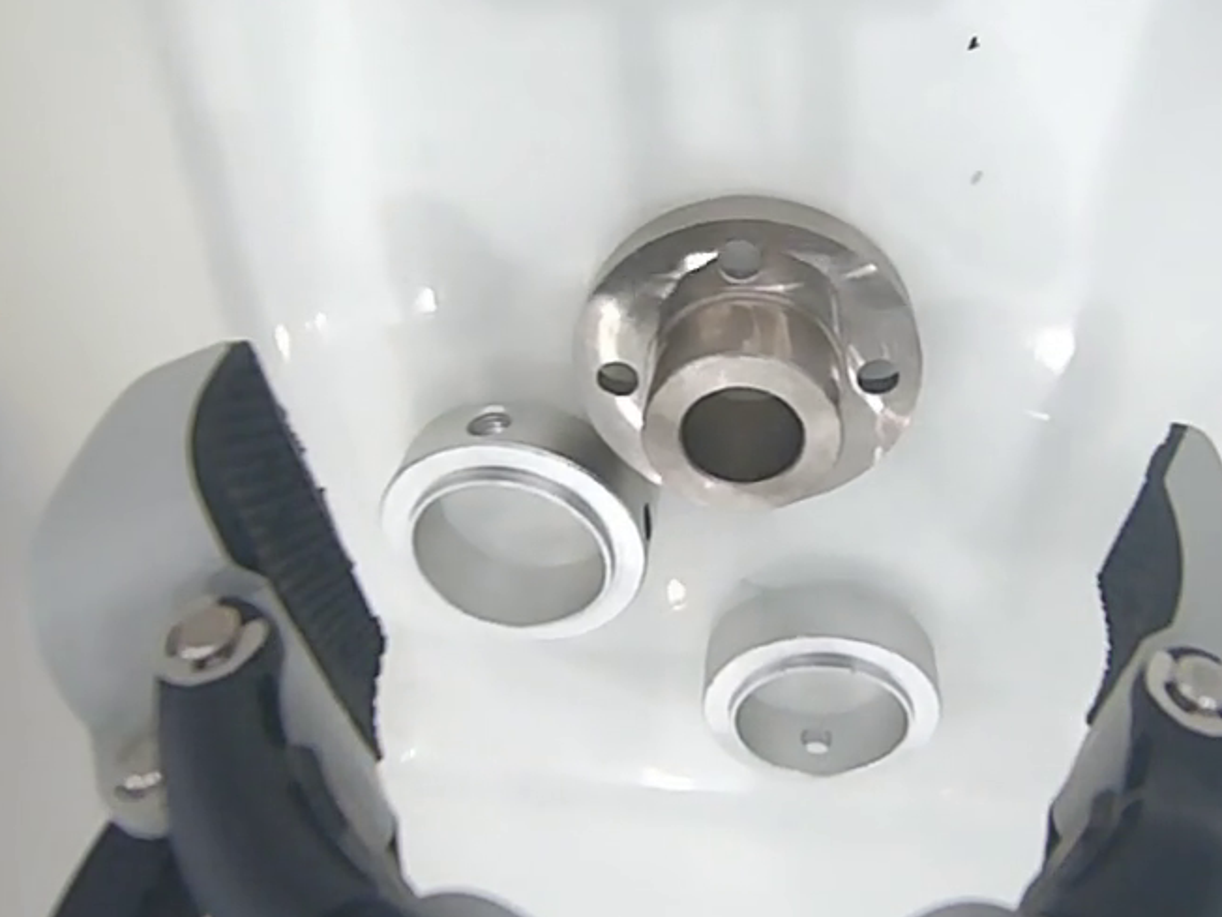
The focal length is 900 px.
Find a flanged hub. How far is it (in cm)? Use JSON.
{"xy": [750, 370], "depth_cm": 12.5}
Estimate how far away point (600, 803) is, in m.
0.232
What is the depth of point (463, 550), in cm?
17.8
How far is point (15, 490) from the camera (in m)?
0.181
